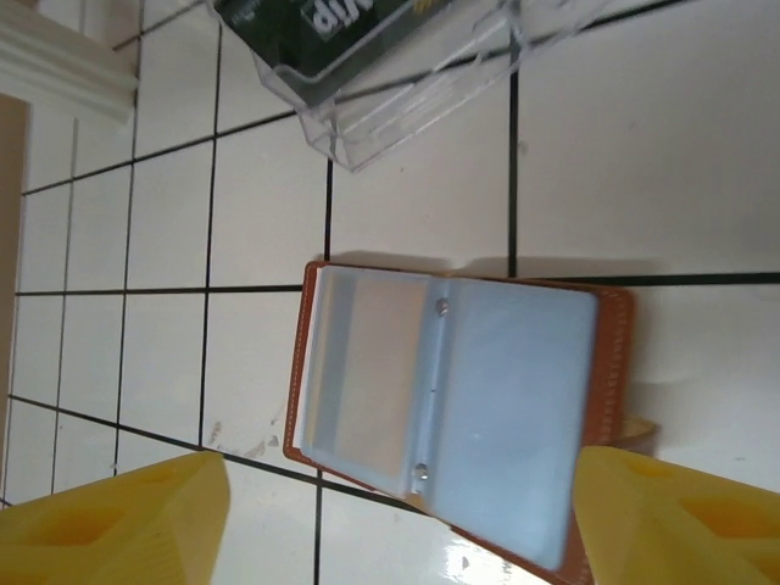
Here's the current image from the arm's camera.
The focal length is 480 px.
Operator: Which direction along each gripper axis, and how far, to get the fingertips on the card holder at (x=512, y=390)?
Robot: right: 4.4 cm, then down: 3.9 cm, then forward: 7.8 cm
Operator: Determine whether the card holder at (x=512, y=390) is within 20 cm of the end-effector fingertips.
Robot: yes
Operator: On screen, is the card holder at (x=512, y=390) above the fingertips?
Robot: yes
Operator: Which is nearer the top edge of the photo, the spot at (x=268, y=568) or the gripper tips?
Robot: the gripper tips
